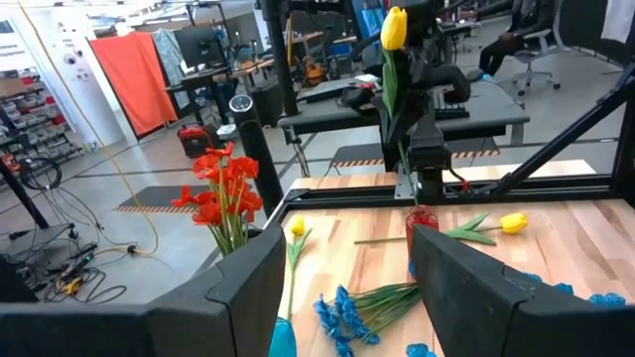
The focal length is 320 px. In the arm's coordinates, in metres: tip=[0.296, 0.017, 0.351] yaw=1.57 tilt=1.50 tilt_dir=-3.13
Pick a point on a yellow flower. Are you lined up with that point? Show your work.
Yellow flower: pixel (395, 28)
Spot straight below the gripper: below the picture
Gap right in the picture ≈ 0.094 m
Gap up in the picture ≈ 0.350 m
Picture right, in the arm's axes = (cos(yaw), sin(yaw)) = (cos(1.57), sin(1.57)) = (0.001, 1.000)
Picture up, in the arm's axes = (-sin(yaw), cos(yaw)) = (-1.000, 0.001)
Move = gap right · picture right + gap up · picture up = 0.094 · (0.001, 1.000) + 0.350 · (-1.000, 0.001) = (-0.350, 0.094) m
New position = tip + move = (0.296, 0.017) + (-0.350, 0.094) = (-0.054, 0.111) m
Length of the move = √((-0.350)² + 0.094²) = 0.362 m
Lined up (within 0.02 m)? 0.362 ≥ 0.02, so no
